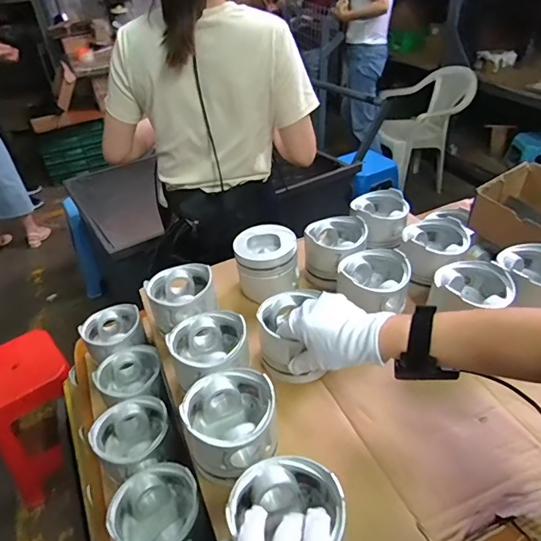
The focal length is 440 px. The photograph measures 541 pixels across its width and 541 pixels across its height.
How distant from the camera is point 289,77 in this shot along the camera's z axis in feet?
3.197

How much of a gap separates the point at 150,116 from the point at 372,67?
188.8cm

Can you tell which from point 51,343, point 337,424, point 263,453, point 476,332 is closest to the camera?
point 476,332

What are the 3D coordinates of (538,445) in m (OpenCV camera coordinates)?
(0.310, 0.203, 0.524)

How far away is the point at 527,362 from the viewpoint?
41.1 centimetres

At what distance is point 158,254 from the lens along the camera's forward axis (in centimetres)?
109.0

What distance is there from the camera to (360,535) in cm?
45.6

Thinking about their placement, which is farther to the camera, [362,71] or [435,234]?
[362,71]

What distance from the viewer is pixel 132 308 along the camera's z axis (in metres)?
0.794

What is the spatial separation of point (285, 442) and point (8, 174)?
8.358ft

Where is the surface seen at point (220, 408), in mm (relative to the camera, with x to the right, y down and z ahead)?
(-62, 169, 528)

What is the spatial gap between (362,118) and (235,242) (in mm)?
2159

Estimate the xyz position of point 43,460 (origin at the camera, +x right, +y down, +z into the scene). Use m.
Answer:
(-0.794, 0.662, 1.476)

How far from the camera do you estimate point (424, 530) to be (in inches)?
17.75

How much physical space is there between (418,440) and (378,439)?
0.047 metres

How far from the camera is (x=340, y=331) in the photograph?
1.644 feet

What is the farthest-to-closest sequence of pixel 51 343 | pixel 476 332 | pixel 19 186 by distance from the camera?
1. pixel 19 186
2. pixel 51 343
3. pixel 476 332

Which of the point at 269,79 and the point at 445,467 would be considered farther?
the point at 269,79

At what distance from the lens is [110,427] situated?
2.035 feet

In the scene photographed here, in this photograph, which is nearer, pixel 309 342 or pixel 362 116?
pixel 309 342

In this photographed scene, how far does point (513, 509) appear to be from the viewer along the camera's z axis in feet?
1.512

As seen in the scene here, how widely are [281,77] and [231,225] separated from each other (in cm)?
35.4

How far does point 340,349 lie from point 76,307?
6.936 feet
